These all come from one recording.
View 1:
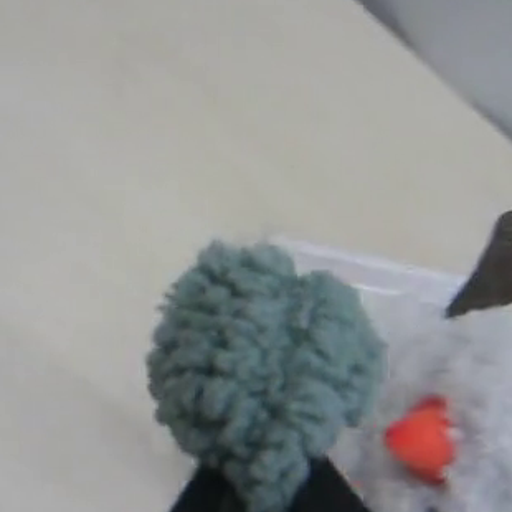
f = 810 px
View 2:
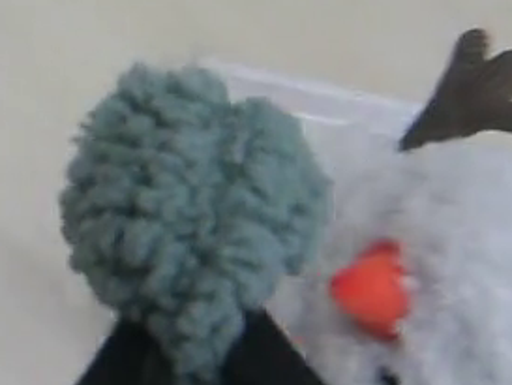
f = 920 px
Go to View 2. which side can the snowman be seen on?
Right
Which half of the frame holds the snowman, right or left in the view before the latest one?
Right
